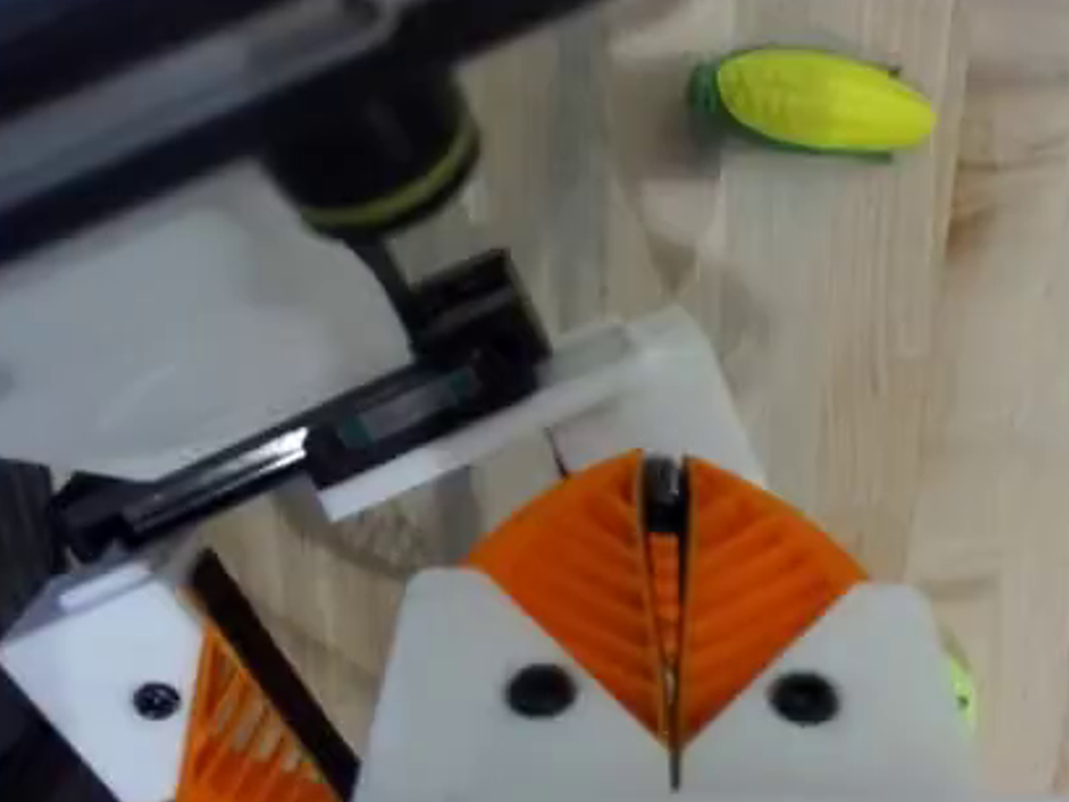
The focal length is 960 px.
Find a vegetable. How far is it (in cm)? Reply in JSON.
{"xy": [816, 103], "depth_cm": 33.1}
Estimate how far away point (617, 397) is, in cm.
19.7
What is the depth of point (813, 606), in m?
0.135
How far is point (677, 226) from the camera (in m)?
0.369
